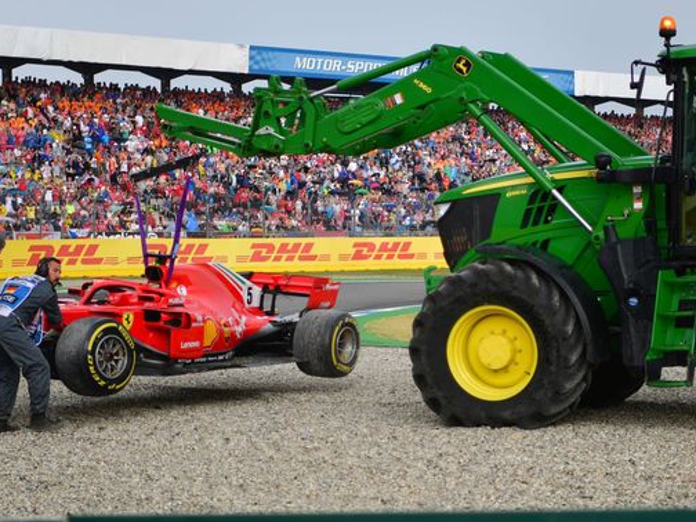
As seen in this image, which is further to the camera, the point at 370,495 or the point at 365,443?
the point at 365,443

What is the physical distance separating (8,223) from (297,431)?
21.4m

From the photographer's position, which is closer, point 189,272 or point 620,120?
point 189,272

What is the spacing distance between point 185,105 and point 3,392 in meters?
36.1

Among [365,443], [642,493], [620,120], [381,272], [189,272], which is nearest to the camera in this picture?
[642,493]

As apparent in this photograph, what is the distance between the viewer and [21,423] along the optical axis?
9.28 metres

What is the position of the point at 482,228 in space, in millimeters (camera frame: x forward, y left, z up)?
(9443, -1042, 251)

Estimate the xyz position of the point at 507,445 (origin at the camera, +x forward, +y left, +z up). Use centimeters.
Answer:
(774, -101, -117)

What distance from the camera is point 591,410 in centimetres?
938

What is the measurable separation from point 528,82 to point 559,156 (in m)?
0.64

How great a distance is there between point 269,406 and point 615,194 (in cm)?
334

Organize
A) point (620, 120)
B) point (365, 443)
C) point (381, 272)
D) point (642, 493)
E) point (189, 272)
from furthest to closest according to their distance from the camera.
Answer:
point (620, 120), point (381, 272), point (189, 272), point (365, 443), point (642, 493)

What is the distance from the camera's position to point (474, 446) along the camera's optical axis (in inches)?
304

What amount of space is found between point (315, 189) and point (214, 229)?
15.1 ft

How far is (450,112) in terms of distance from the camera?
9.49 metres

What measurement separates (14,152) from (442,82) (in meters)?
28.8

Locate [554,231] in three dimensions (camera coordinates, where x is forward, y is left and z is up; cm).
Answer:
(894, -151, 22)

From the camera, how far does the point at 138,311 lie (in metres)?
9.70

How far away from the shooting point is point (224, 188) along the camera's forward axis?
105 feet

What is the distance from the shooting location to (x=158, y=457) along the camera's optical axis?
25.2 ft

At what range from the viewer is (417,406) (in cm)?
991

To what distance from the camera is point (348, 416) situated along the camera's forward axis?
368 inches

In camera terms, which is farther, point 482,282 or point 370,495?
point 482,282
